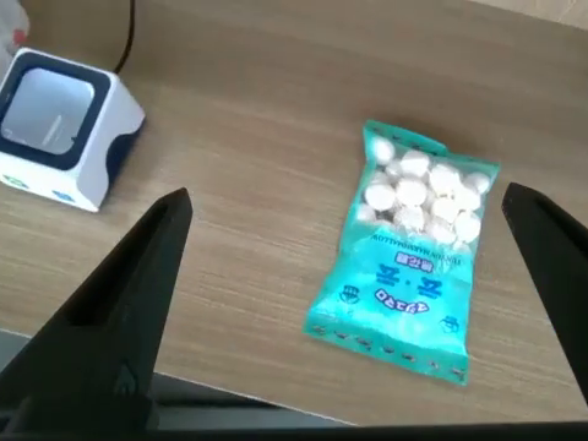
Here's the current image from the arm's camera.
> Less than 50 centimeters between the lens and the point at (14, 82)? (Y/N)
Y.
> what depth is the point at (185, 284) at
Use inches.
13.8 inches from the camera.
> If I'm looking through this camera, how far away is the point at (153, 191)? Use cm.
Somewhere near 37.8 centimeters.
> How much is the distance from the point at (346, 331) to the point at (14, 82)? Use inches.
14.0 inches
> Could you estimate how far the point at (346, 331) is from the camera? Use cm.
Maybe 33.9 centimeters.
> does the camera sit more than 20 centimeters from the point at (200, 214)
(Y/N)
Y.
